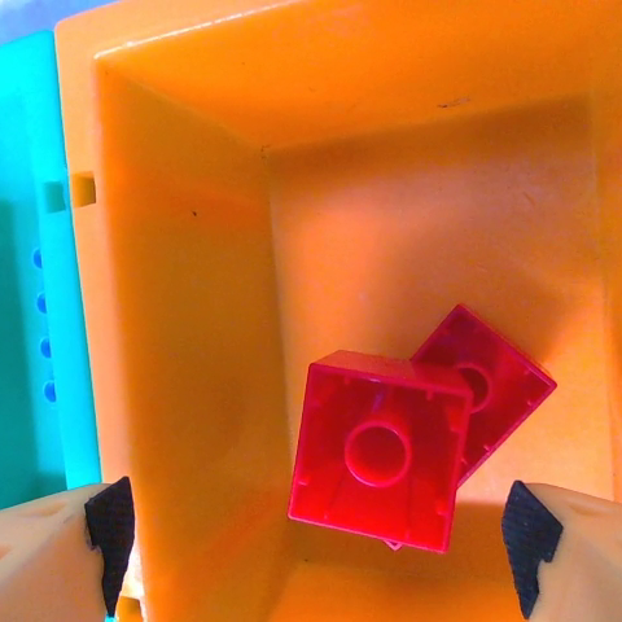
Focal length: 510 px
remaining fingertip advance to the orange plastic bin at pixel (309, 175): 10.1 centimeters.
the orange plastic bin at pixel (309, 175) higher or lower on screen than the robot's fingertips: Higher.
